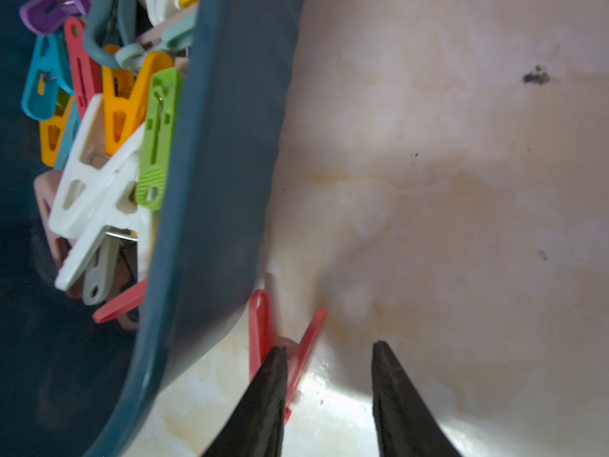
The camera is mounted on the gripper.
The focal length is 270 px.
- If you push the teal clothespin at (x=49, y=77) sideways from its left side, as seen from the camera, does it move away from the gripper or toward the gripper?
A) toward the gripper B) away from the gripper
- A
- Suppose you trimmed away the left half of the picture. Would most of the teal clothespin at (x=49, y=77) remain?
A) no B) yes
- A
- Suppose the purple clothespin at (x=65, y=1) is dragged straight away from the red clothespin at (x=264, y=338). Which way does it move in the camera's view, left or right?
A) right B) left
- B
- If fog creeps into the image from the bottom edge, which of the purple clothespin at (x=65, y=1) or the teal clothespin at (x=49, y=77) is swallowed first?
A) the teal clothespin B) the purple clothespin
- A
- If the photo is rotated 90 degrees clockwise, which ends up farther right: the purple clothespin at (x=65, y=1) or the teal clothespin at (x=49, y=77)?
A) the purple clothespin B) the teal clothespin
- A
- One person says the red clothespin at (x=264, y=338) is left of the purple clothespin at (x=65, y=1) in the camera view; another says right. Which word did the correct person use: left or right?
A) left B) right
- B
